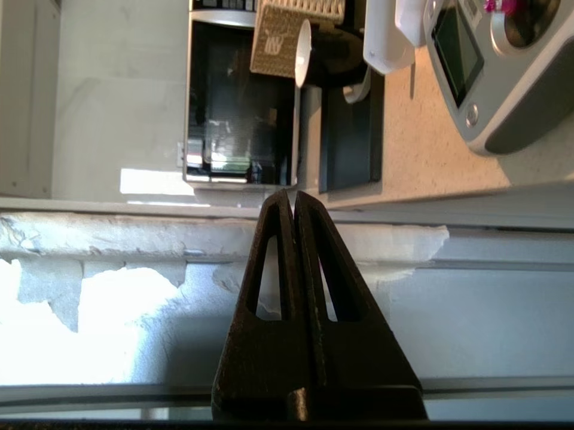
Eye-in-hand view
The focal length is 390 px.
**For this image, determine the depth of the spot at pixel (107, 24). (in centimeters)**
133.4 cm

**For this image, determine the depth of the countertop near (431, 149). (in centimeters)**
43.3 cm

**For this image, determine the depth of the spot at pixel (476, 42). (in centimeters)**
27.7 cm

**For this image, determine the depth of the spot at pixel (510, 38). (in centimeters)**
24.3 cm

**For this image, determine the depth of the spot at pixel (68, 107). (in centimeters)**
129.2 cm

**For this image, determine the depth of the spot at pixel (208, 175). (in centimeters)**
105.8 cm

